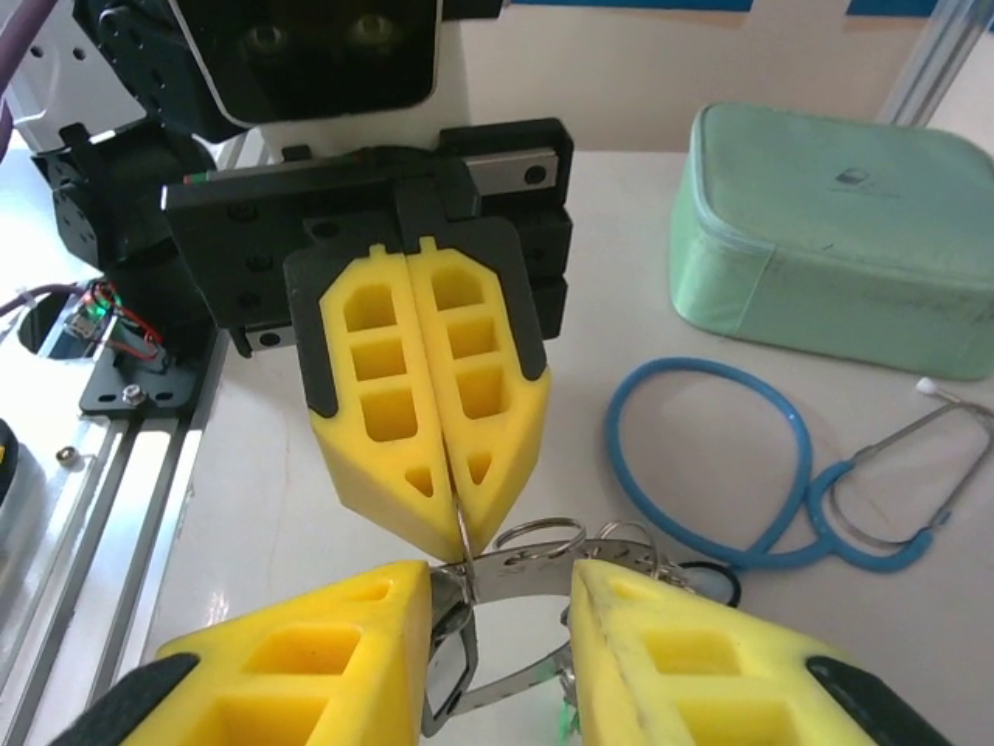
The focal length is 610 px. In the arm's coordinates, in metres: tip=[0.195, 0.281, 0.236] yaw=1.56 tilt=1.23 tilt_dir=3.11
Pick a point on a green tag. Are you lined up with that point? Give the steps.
Green tag: at (563, 717)
Where the gripper would land, going straight down: below the picture
Offset right in the picture: about 0.048 m
Offset up in the picture: about 0.039 m
Picture right, in the arm's axes = (cos(yaw), sin(yaw)) = (cos(1.56), sin(1.56)) = (0.011, 1.000)
Picture up, in the arm's axes = (-sin(yaw), cos(yaw)) = (-1.000, 0.011)
Move = offset right * picture right + offset up * picture up = 0.048 * (0.011, 1.000) + 0.039 * (-1.000, 0.011) = (-0.038, 0.048) m
New position = tip + move = (0.195, 0.281) + (-0.038, 0.048) = (0.157, 0.329) m
Length of the move = sqrt((-0.038)^2 + 0.048^2) = 0.061 m
Lined up (within 0.02 m)? 0.061 >= 0.02, so no
